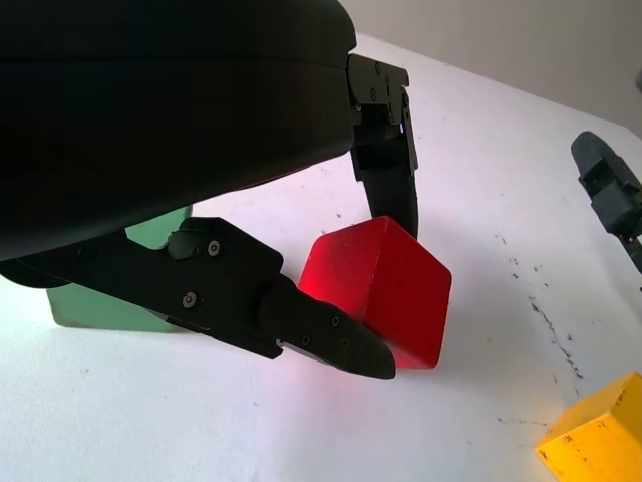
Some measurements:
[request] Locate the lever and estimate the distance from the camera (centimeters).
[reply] I don't see any lever in this image.
[request] Find a green block. Give the pixel, then the depth in centimeters.
[reply] column 96, row 302, 13.8 cm
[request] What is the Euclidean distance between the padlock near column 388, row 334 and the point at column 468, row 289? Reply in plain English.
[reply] I can't answer that: there isn't a padlock in the photo.
[request] Tell me how far into the scene the point at column 446, row 24 sits, measured from the camera. Reply in plain English.
[reply] Relative to the camera, the point at column 446, row 24 sits at a depth of 49.3 cm.
